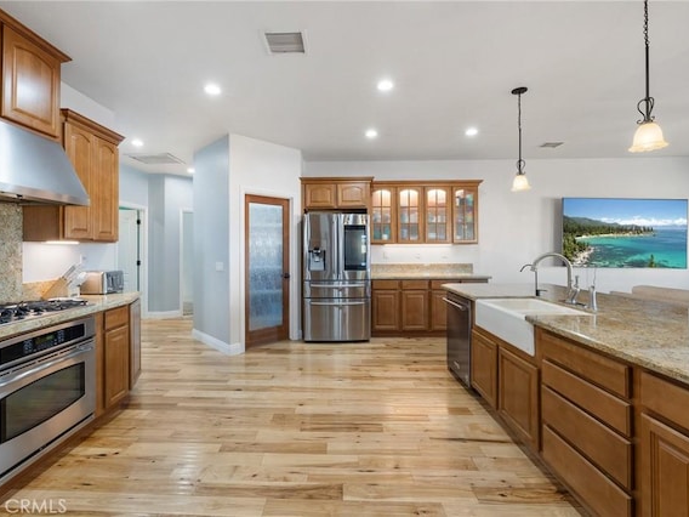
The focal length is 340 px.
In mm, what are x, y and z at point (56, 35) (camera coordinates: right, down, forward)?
(-1978, -1525, 2265)

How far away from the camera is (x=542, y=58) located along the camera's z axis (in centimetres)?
269

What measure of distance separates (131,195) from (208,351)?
345cm

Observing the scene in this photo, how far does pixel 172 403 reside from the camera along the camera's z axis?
288 cm

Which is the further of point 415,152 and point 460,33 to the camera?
point 415,152

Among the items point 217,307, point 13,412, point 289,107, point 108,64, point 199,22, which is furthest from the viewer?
point 217,307

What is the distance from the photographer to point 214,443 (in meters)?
2.29

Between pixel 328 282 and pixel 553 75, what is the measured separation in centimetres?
330

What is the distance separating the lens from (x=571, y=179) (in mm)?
5698

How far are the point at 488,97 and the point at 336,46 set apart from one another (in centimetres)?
171

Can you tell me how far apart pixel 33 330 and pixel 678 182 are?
8213 mm

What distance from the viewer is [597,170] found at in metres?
5.70

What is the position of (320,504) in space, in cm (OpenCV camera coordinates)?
(-13, 128, 177)

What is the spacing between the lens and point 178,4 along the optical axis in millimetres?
2015

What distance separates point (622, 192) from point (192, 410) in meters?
6.87

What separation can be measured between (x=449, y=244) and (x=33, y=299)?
5.08 m

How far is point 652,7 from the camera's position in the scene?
2.15 metres

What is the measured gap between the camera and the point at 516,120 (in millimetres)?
3997

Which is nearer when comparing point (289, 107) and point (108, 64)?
point (108, 64)

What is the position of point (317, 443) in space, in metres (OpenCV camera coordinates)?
(-0.19, 1.25, 2.30)

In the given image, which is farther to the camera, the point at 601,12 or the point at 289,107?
the point at 289,107

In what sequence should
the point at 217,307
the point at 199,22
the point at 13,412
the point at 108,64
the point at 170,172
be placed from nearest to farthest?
the point at 13,412, the point at 199,22, the point at 108,64, the point at 217,307, the point at 170,172

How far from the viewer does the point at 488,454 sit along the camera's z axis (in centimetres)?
222
